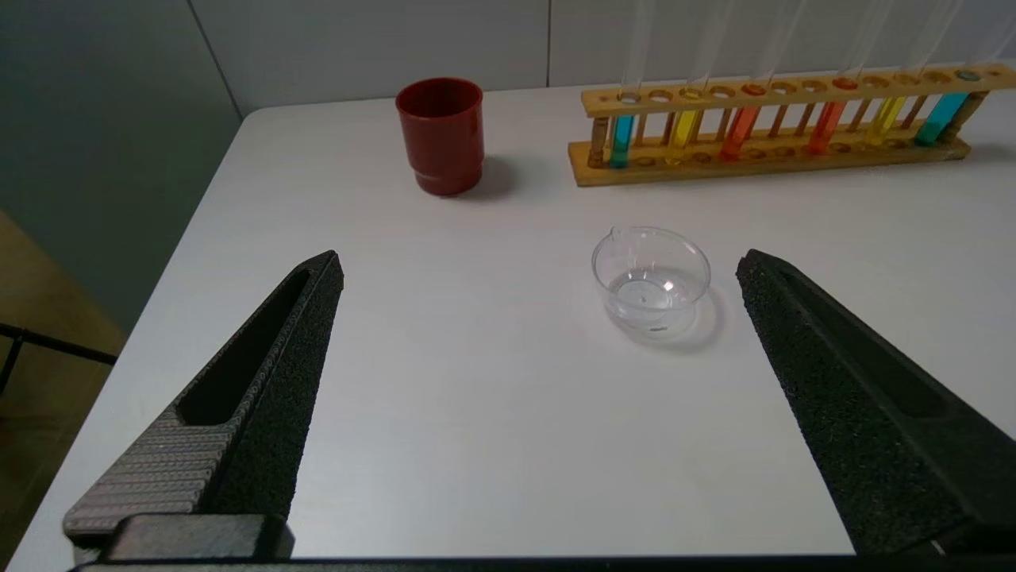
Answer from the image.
Is the breadth of the dark red opaque cup at pixel (x=439, y=102) smaller than 47 millimeters? True or false?
False.
Roughly how long would you say the dark red opaque cup at pixel (x=439, y=102) is?
Around 114 millimeters.
